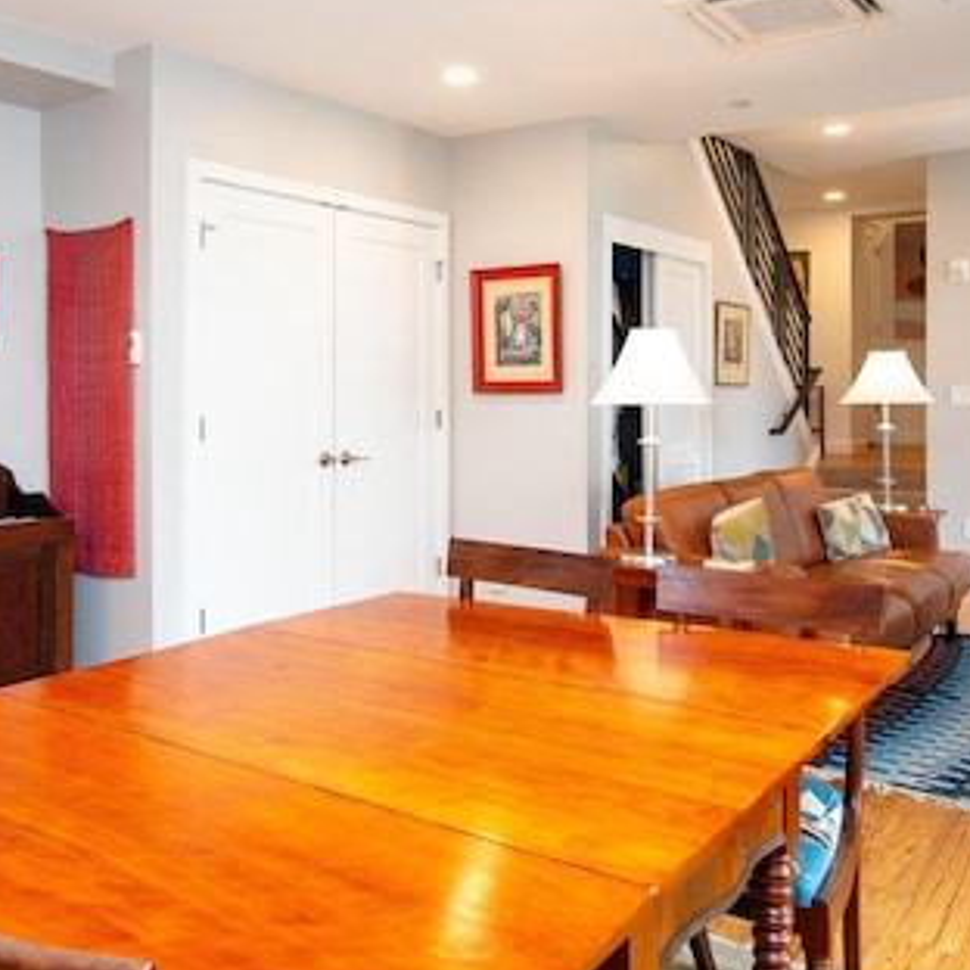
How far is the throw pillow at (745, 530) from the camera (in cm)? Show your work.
Endpoints: (754, 497), (754, 563)
True size ≈ 26.2 cm
Size in pixels = 563 - 497 = 66 px
Focal length ≈ 1080 px
Depth = focal length · true size / size in pixels = 1080 · 26.2 / 66 = 428.7 cm
